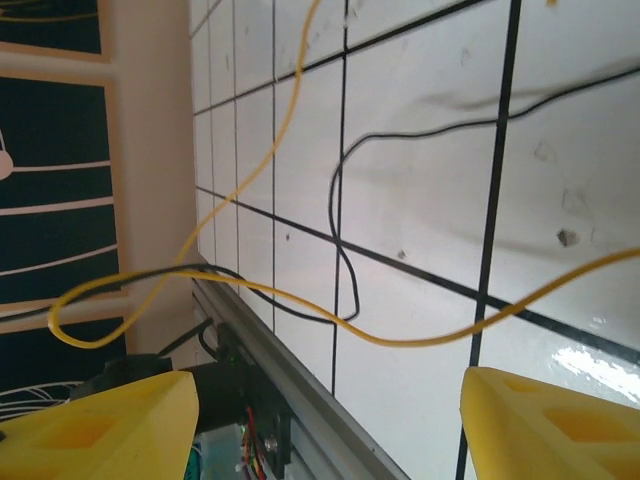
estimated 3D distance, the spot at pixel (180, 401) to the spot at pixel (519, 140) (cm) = 11.9
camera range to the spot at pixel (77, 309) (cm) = 60.2
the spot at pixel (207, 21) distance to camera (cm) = 44.8
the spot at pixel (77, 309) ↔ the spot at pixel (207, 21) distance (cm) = 45.7
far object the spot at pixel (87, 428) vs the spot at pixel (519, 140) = spot at pixel (519, 140)
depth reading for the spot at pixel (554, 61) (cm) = 11.0
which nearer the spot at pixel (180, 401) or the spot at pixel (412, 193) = spot at pixel (180, 401)
